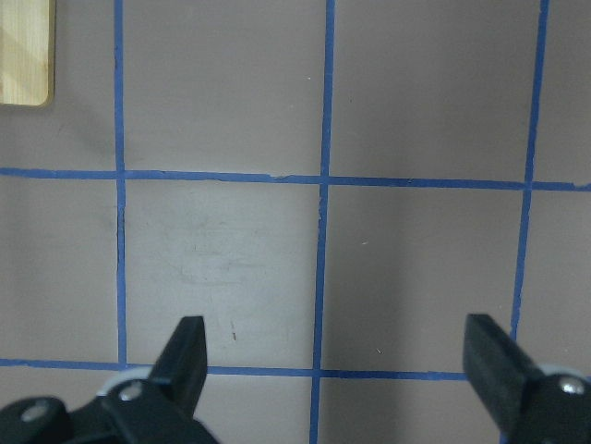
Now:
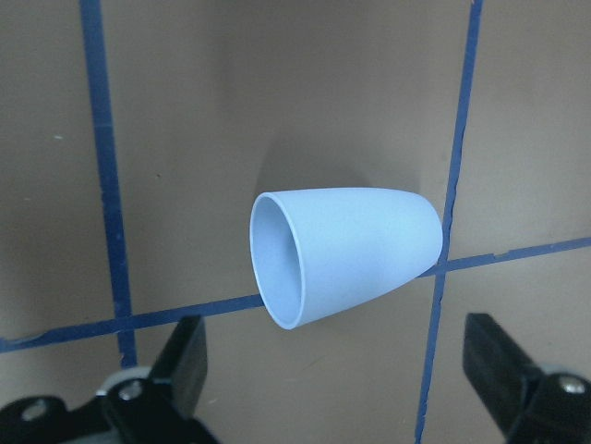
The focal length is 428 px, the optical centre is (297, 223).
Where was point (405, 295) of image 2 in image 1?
[498, 200]
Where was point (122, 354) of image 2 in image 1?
[321, 198]
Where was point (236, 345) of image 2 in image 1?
[381, 208]
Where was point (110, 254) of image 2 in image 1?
[323, 141]
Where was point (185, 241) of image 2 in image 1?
[360, 140]
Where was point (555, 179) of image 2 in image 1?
out of view
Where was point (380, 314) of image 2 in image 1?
[478, 210]
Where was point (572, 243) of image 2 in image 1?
out of view
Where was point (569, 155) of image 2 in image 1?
out of view
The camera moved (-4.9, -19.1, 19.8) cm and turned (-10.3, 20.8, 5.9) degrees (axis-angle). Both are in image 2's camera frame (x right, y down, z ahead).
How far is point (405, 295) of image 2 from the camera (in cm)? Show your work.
Same point in image 1: (498, 200)
Lens distortion: small
Corrected for the turn = (498, 200) rotated by (10.3, -20.8, -5.9) degrees = (326, 115)
Parallax in y = 115 - 295 = -180 px
Pixels from centre = 115 - 223 = -108 px
Depth = (focal length · move down - pixels from centre · move ahead) / parallax = (428 · (-19.1) - (-108) · 19.8) / (-180) = (-8174.8 - (-2138.4)) / (-180) = -6036.4 / (-180) = 33.5 cm
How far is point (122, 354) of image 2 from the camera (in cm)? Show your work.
Same point in image 1: (321, 198)
Lens distortion: small
Corrected for the turn = (321, 198) rotated by (10.3, -20.8, -5.9) degrees = (152, 121)
Parallax in y = 121 - 354 = -233 px
Pixels from centre = 121 - 223 = -102 px
Depth = (focal length · move down - pixels from centre · move ahead) / parallax = (428 · (-19.1) - (-102) · 19.8) / (-233) = (-8174.8 - (-2019.6)) / (-233) = -6155.2 / (-233) = 26.4 cm
